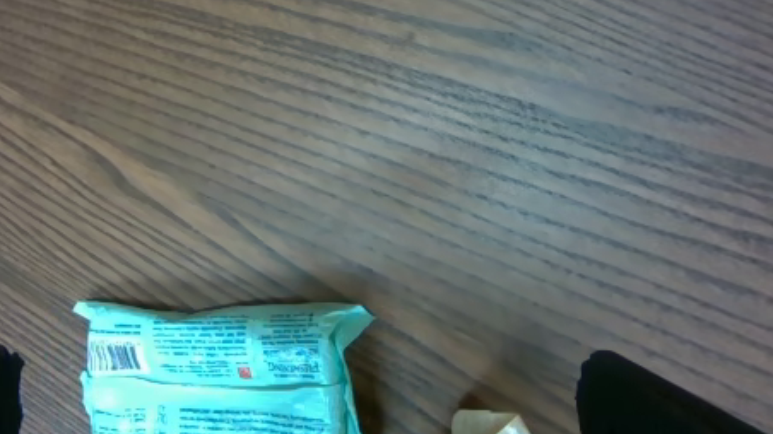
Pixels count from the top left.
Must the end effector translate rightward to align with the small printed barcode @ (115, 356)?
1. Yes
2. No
2. No
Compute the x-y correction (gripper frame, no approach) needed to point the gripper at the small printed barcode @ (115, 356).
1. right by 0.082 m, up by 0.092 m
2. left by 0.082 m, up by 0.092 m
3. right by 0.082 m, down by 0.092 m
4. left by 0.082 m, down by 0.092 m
4. left by 0.082 m, down by 0.092 m
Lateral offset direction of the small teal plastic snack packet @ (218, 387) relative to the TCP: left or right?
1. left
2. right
1. left
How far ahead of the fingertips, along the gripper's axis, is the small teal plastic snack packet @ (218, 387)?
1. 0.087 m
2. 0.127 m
1. 0.087 m
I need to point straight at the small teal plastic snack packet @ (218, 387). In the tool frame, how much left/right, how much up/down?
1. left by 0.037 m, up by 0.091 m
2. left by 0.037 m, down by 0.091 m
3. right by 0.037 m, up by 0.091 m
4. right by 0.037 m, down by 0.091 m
2. left by 0.037 m, down by 0.091 m
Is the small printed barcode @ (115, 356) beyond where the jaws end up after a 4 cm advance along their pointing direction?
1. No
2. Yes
2. Yes
